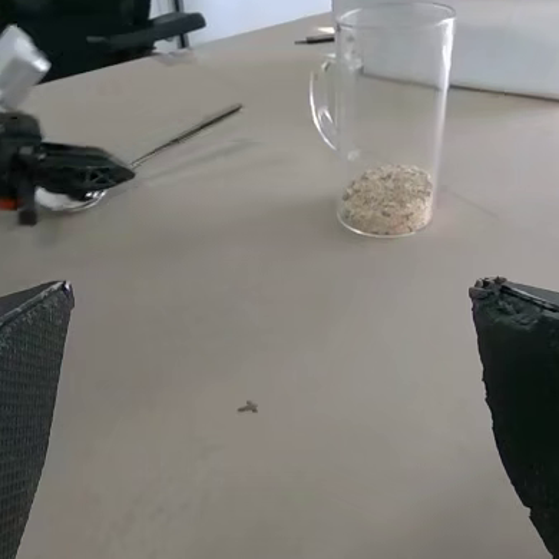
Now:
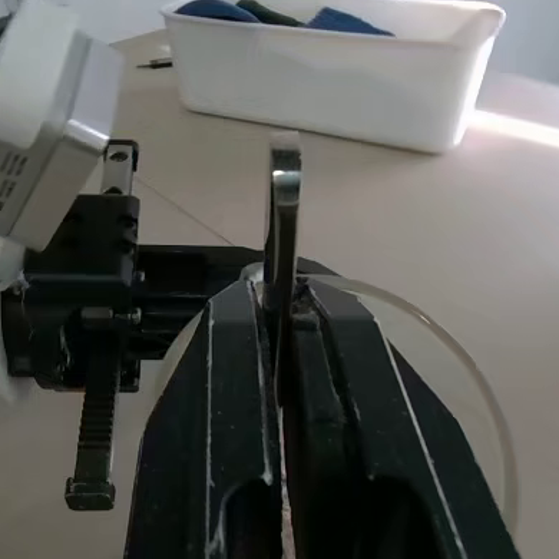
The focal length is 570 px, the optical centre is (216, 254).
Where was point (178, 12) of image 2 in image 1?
out of view
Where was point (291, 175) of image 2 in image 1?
moved
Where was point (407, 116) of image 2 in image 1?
[550, 65]
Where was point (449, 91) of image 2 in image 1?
out of view
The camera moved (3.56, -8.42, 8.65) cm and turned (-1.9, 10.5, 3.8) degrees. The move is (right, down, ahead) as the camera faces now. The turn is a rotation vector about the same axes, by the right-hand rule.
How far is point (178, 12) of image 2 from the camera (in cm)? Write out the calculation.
Match in image 1: out of view, so can't triangulate
Depth by eye ~ 47.4 cm
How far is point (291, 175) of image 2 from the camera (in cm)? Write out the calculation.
Match in image 1: it moved, so can't triangulate
Depth by eye ~ 7.2 cm
